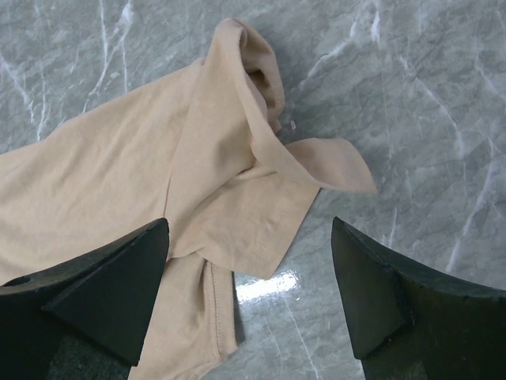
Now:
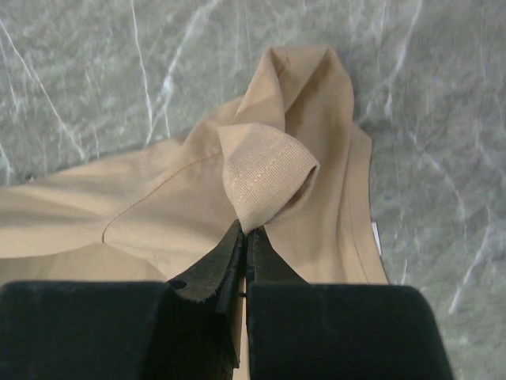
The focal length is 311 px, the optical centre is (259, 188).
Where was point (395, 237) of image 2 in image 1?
[383, 181]
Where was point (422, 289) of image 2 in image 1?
[415, 243]
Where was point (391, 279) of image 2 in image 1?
[378, 232]
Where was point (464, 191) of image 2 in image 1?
[462, 123]
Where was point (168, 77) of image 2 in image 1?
[128, 4]
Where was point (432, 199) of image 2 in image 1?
[425, 134]
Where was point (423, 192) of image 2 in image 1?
[415, 126]
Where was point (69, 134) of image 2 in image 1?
[12, 76]
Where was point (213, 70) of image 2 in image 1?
out of view
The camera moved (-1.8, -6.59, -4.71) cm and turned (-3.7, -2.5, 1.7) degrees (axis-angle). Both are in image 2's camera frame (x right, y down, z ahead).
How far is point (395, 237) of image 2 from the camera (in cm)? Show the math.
Match in image 1: (383, 181)
Lens distortion: small
Corrected for the turn = (383, 181) rotated by (3.7, 2.5, -1.7) degrees = (399, 157)
Shift in y = 157 - 237 = -80 px
Pixels from centre = 157 - 188 = -31 px
Depth = (focal length * move down - pixels from centre * move ahead) / shift = (311 * (-6.59) - (-31) * (-4.71)) / (-80) = (-2049.49 - 146.01) / (-80) = -2195.5 / (-80) = 27.4 cm
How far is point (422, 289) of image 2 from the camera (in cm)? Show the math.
Match in image 1: (415, 243)
Lens distortion: small
Corrected for the turn = (415, 243) rotated by (3.7, 2.5, -1.7) degrees = (432, 219)
Shift in y = 219 - 289 = -70 px
Pixels from centre = 219 - 188 = 31 px
Depth = (focal length * move down - pixels from centre * move ahead) / shift = (311 * (-6.59) - 31 * (-4.71)) / (-70) = (-2049.49 - (-146.01)) / (-70) = -1903.48 / (-70) = 27.2 cm
